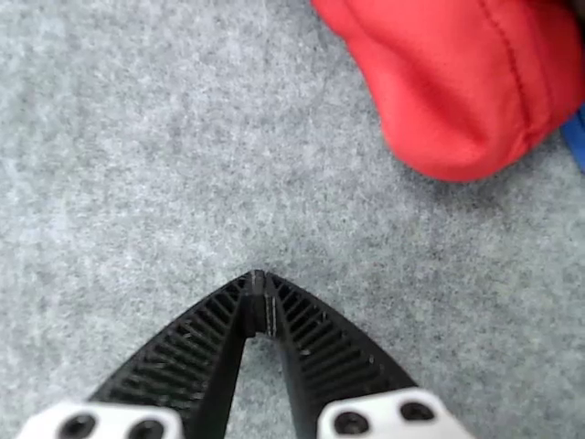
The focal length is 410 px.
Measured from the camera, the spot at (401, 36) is 0.102 m away.
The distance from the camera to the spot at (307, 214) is 0.130 m.
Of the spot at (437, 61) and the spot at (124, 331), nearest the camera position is the spot at (437, 61).
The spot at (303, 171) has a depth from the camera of 0.130 m.
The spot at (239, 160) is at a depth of 0.133 m.
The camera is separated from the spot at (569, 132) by 0.119 m.
